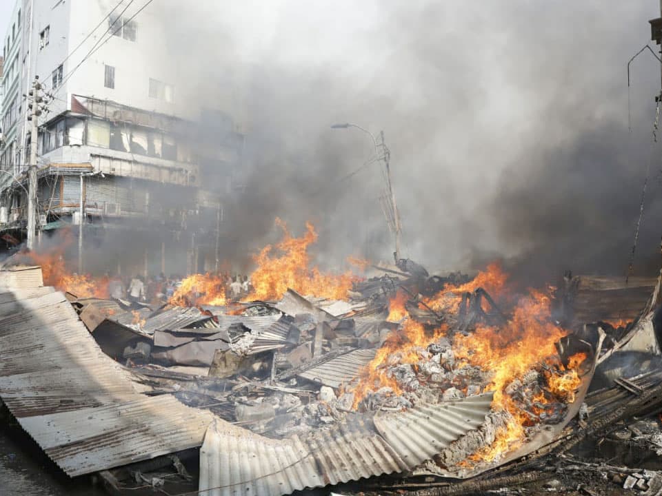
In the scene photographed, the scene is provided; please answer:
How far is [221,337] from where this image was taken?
386 inches

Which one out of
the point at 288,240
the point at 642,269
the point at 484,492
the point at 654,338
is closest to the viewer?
the point at 484,492

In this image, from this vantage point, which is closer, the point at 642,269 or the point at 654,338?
the point at 654,338

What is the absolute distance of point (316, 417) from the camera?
6302 millimetres

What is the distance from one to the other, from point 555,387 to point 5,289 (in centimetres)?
965

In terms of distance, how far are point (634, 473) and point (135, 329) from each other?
852 centimetres

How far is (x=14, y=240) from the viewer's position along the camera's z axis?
24399 millimetres

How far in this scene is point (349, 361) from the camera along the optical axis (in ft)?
28.0

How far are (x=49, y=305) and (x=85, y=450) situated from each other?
16.6 feet

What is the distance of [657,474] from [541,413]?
152 cm

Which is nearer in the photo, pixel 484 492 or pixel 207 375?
pixel 484 492

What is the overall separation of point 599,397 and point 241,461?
4.00 meters

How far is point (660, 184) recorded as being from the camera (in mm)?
12286

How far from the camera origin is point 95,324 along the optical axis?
9342mm

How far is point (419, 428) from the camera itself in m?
4.63

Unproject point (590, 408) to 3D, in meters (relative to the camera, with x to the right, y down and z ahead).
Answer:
(2.84, 1.76, 5.46)

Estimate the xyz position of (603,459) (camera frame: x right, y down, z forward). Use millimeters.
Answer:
(2858, 2220, 5238)

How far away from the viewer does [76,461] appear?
14.1 ft

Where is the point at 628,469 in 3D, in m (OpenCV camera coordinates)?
(2.91, 2.17, 4.87)

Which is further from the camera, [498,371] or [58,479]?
[498,371]

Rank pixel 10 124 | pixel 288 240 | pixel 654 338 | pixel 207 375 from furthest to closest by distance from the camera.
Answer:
pixel 10 124, pixel 288 240, pixel 207 375, pixel 654 338

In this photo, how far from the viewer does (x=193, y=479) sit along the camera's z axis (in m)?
4.58

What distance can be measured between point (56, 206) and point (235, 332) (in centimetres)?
1930
